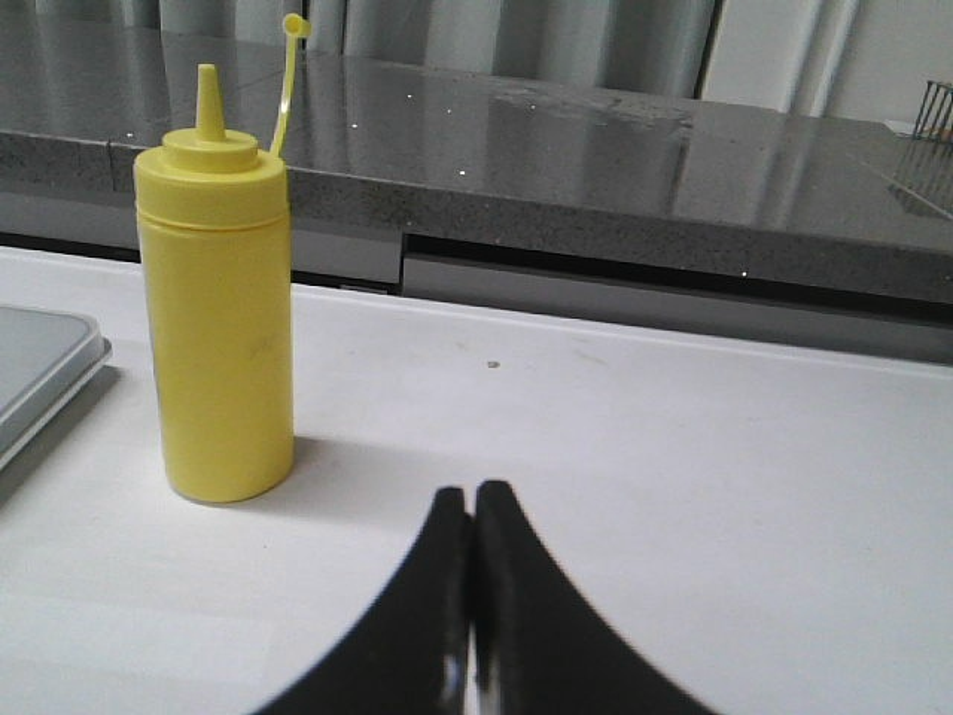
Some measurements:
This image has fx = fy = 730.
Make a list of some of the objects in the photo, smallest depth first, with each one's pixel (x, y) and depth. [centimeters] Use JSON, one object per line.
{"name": "yellow squeeze bottle", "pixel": [213, 215], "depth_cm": 29.3}
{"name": "gray metal tray", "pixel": [46, 356], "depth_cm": 39.5}

